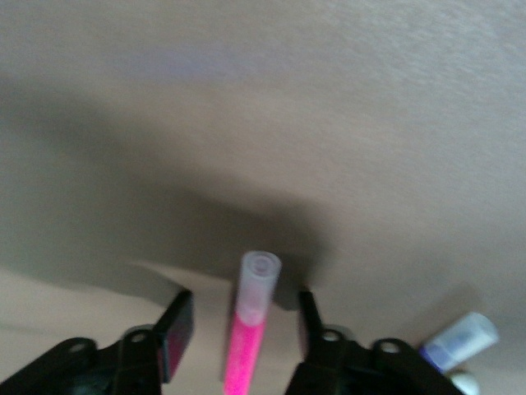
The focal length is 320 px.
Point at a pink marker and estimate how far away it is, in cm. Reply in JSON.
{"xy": [260, 265], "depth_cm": 13.3}
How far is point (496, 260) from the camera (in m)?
0.140
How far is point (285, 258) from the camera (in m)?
0.137
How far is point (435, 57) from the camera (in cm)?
8.7
